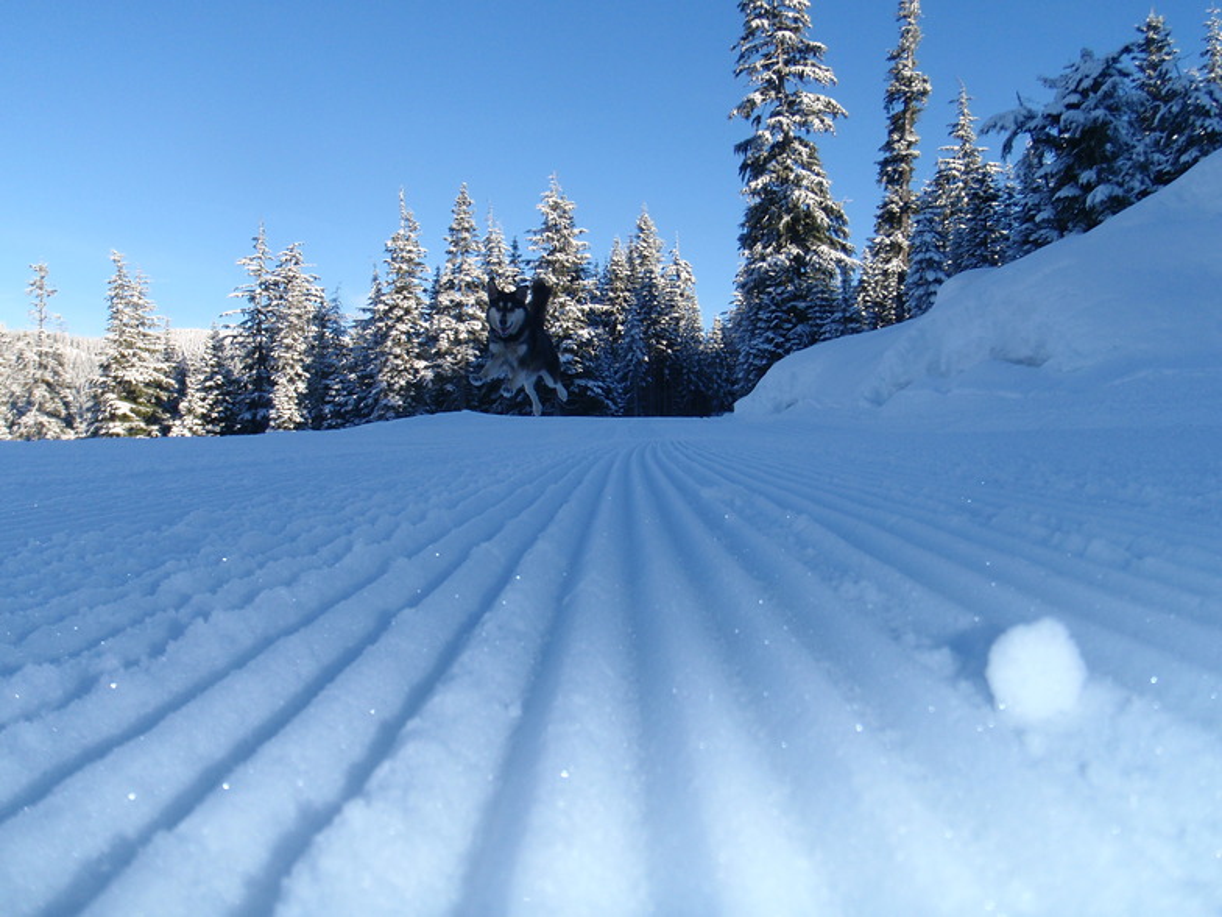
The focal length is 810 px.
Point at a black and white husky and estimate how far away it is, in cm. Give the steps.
Pixel: (521, 342)
Edge pixels: (513, 292), (535, 415)
Size in the image = √((535 - 513)² + (415 - 292)²) = 125 px
True size ≈ 75.0 cm
Distance = focal length · true size / size in the image = 810 · 75.0 / 125 = 486.0 cm
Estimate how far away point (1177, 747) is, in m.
0.989
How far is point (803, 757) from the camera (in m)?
0.997
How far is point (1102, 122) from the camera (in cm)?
413.9
